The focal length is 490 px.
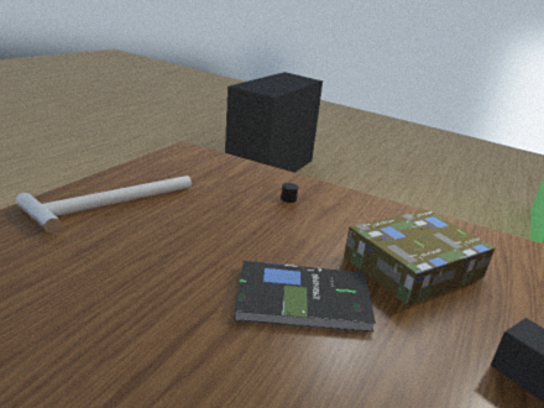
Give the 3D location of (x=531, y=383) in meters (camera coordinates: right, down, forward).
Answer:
(0.333, 0.229, 0.569)

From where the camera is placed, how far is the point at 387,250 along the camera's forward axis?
763mm

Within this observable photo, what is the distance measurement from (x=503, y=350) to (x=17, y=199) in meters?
0.810

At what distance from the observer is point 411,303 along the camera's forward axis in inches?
28.87

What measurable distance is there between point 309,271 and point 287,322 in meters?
0.124

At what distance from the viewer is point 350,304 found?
69.5 centimetres

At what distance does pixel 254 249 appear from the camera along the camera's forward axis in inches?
33.49

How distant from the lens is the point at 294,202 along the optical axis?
1048 millimetres

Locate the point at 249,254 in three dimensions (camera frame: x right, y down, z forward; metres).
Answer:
(-0.037, 0.085, 0.834)

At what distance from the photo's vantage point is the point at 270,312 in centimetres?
66.4

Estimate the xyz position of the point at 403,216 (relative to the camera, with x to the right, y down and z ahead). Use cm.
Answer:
(24.5, 2.3, 88.8)

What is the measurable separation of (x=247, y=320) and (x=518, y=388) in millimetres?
373

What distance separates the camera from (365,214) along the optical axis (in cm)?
102.9

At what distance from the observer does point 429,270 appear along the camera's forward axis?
72.1 centimetres

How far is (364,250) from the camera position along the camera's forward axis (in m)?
0.803
